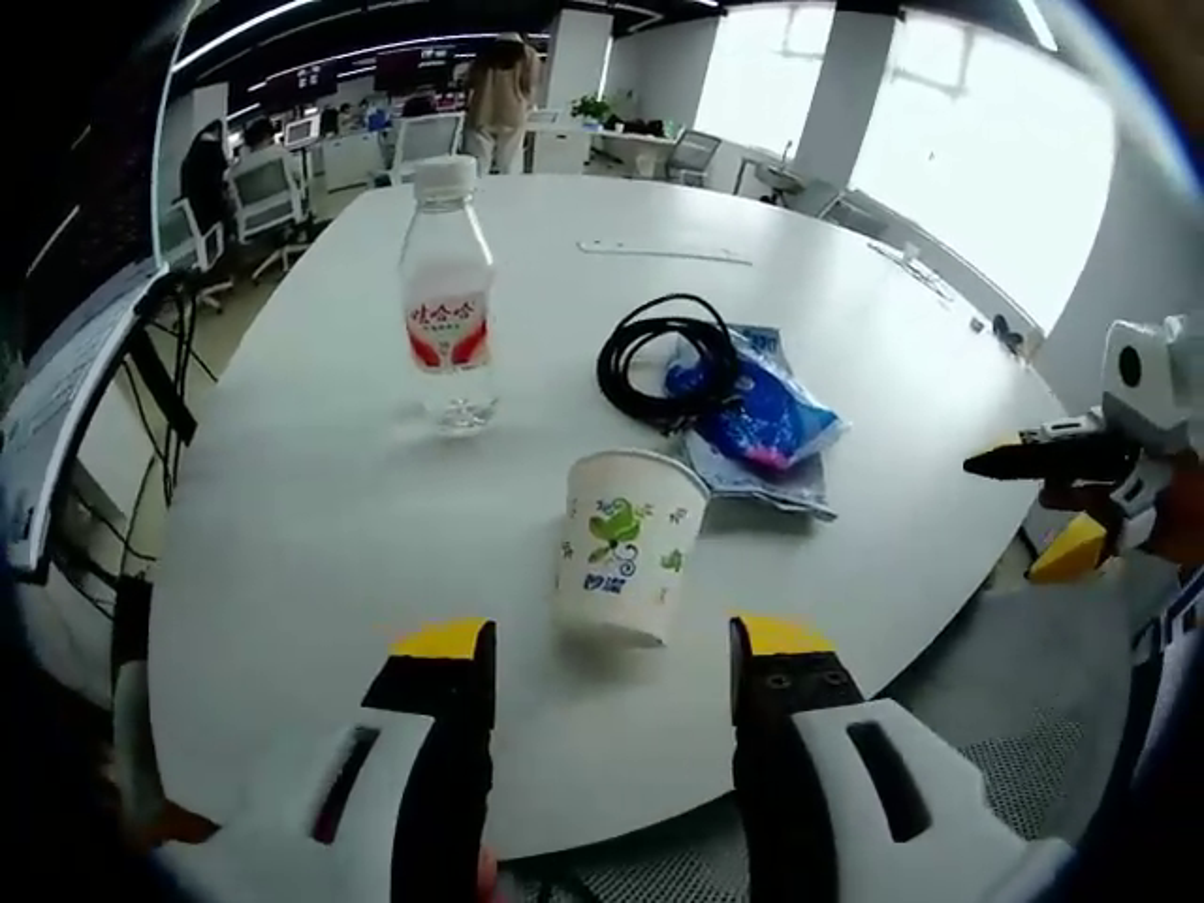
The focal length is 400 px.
width check, the paper cup vs 3 centimetres: is it wider yes
Farther one, the paper cup or the blue packet at (776, 424)? the blue packet
